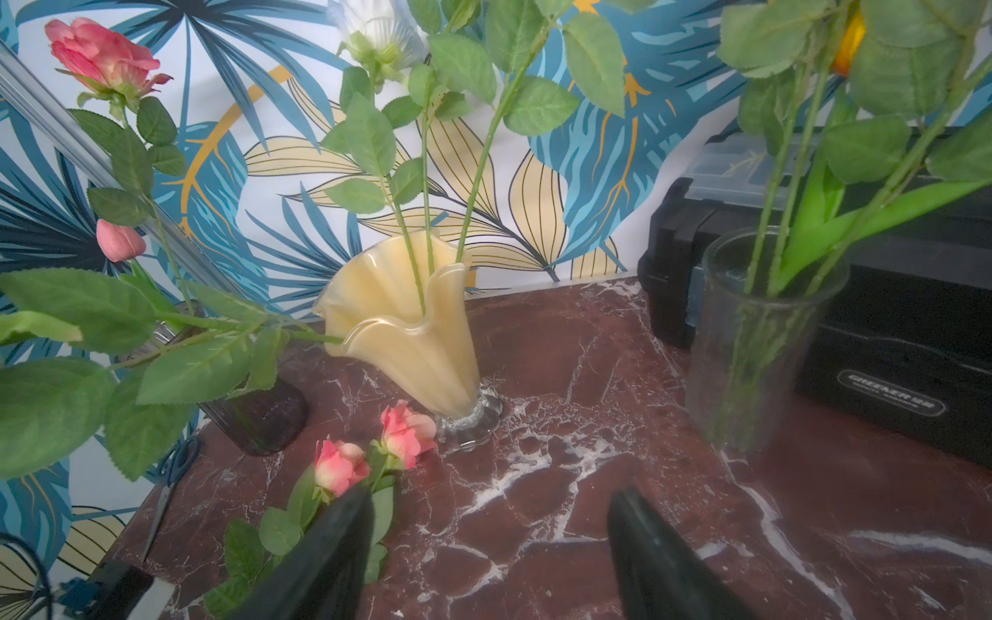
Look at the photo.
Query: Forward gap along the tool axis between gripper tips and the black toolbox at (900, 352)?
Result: 15.8 cm.
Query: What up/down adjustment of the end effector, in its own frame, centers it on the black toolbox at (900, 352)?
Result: 5.8 cm down.
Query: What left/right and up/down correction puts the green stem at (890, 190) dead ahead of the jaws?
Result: 22.5 cm right, 5.4 cm up.
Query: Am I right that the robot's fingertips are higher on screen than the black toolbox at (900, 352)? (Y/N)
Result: N.
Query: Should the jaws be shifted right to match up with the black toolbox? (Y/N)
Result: Y.
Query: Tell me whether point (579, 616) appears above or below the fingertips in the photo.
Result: Below.
